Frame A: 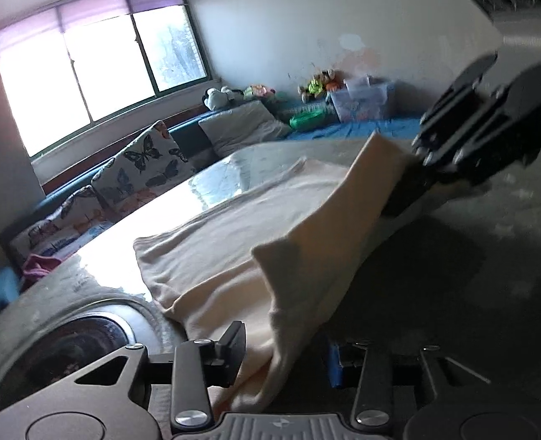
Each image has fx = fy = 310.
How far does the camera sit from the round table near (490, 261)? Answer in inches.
7.5 inches
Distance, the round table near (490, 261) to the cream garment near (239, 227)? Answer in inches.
10.1 inches
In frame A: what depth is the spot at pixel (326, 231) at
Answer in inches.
6.8 inches
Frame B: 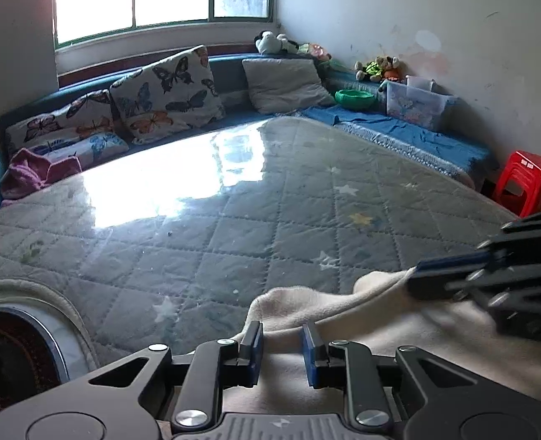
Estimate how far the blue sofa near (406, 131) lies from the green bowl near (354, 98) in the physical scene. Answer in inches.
17.6 inches
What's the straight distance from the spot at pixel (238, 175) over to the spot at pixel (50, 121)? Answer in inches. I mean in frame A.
97.3 inches
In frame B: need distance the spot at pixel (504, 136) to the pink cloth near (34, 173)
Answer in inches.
96.8 inches
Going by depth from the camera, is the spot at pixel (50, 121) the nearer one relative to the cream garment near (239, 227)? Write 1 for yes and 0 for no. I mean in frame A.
0
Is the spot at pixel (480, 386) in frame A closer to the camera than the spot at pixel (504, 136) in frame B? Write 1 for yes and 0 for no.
1
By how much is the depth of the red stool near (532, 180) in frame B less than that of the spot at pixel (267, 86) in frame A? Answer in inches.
66.9 inches
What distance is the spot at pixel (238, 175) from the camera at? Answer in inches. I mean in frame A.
21.8 inches
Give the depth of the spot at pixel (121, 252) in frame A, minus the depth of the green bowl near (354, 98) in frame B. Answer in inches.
-56.5 inches
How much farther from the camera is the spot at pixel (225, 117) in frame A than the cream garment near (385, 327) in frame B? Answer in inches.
79.7 inches
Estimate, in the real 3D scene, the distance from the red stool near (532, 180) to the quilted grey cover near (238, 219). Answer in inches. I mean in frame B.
53.0 inches
